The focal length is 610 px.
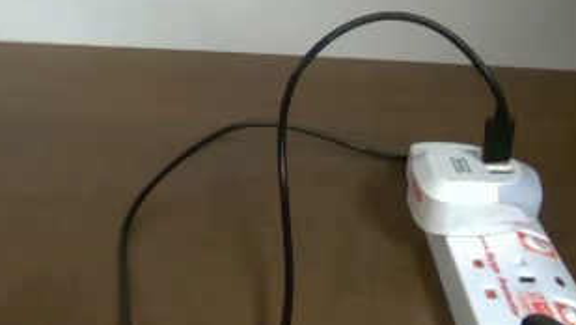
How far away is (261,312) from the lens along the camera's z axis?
33.2cm

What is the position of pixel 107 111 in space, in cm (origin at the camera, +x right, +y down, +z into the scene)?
(-15.3, -4.3, 49.9)

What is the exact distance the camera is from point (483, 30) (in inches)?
24.59

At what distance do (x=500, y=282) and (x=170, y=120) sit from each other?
279mm

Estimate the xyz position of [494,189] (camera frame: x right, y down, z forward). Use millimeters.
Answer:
(114, 14, 351)

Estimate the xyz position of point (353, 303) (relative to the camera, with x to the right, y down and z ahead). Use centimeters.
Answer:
(3.5, 7.7, 34.5)

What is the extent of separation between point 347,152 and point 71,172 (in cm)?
20.8

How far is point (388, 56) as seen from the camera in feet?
2.082

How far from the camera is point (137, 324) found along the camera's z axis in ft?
1.035

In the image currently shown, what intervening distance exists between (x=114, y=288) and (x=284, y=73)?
12.25 inches

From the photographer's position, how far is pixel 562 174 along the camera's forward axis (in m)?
0.479

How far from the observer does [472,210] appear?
1.152 ft

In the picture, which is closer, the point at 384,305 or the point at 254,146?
the point at 384,305

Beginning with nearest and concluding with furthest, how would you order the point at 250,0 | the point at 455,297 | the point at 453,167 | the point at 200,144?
the point at 455,297, the point at 453,167, the point at 200,144, the point at 250,0

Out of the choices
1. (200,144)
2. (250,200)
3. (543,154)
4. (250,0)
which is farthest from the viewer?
(250,0)

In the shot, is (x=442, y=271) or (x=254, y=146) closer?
(x=442, y=271)

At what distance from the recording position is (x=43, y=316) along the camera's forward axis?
0.313 meters

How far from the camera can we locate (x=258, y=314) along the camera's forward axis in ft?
1.085

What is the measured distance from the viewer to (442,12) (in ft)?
2.007

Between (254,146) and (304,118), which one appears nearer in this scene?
(254,146)

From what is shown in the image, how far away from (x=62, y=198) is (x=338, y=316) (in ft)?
0.640

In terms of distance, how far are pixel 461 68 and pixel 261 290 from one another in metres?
0.379

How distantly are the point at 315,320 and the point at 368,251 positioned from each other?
0.222 ft
